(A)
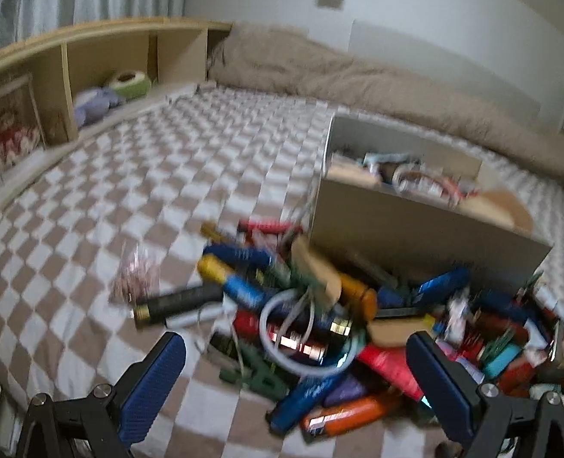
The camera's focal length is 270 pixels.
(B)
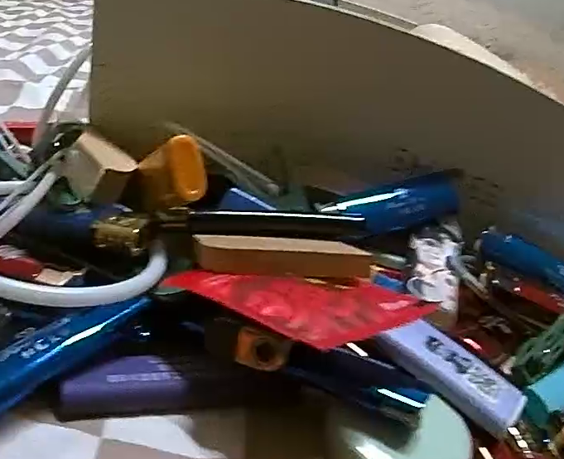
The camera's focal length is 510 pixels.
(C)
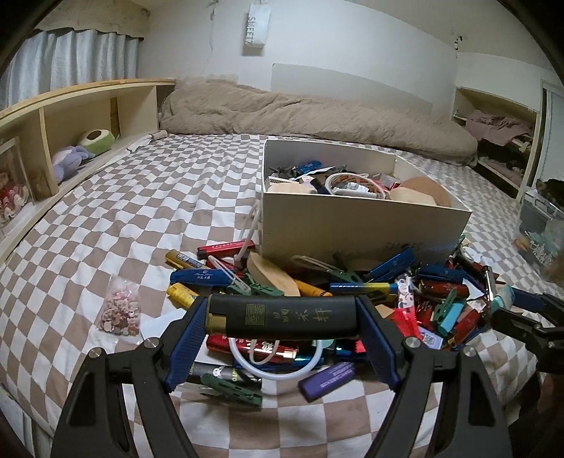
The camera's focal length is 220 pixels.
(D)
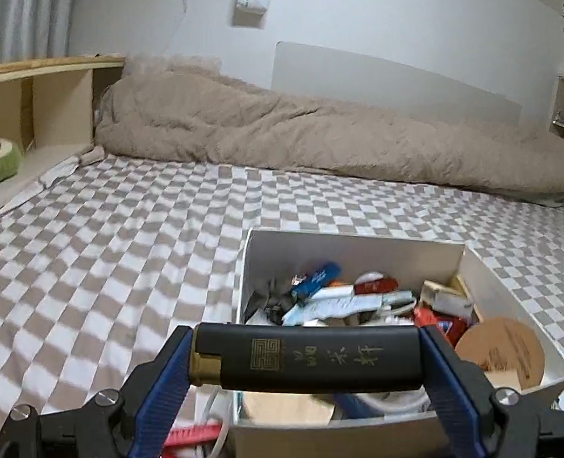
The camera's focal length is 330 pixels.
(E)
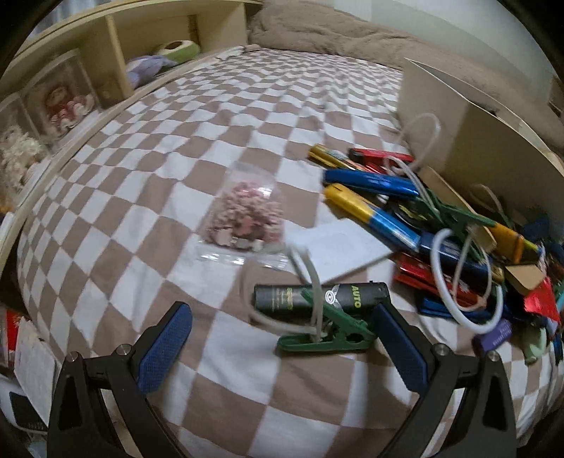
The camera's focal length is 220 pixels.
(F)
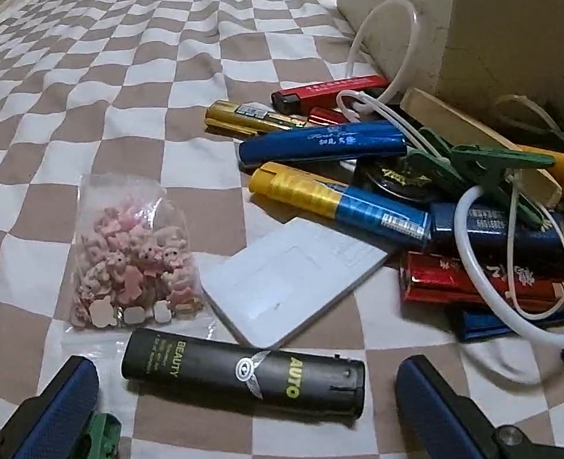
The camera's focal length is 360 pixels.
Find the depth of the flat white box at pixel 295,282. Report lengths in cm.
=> 13.3 cm.
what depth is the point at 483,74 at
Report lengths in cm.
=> 16.2 cm.
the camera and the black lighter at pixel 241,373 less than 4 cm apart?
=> No.
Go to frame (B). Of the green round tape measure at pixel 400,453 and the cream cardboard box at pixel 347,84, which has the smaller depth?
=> The green round tape measure.
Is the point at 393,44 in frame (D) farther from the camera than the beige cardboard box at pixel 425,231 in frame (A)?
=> Yes.
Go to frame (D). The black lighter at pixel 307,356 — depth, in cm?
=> 10.0 cm.
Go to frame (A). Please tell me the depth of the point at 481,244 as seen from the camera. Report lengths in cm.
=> 22.3 cm.
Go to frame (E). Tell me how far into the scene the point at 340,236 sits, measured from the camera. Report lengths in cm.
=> 14.3 cm.
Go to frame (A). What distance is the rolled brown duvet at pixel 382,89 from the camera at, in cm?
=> 91.5 cm.
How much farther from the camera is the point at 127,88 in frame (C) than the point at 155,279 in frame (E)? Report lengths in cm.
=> 44.4 cm.
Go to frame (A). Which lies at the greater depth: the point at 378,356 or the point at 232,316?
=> The point at 232,316.
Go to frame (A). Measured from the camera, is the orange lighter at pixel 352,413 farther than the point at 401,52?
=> No.
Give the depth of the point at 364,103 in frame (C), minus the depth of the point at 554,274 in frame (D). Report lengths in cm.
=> 54.0 cm.
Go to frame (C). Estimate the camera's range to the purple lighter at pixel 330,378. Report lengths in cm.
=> 15.8 cm.
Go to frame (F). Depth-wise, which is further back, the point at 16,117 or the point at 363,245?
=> The point at 16,117.
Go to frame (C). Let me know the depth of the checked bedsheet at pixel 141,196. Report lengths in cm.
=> 39.2 cm.
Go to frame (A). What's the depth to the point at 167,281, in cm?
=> 24.3 cm.
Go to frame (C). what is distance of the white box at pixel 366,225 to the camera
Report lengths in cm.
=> 22.9 cm.
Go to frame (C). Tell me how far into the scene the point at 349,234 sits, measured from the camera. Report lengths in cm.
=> 23.5 cm.
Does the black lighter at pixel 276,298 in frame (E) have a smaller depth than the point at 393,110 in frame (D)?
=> Yes.
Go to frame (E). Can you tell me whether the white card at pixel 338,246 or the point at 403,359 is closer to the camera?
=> The point at 403,359.
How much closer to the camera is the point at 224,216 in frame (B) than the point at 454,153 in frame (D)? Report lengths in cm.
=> 79.0 cm.
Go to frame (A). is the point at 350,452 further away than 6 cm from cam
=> Yes.
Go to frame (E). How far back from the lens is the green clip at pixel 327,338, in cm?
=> 10.0 cm.
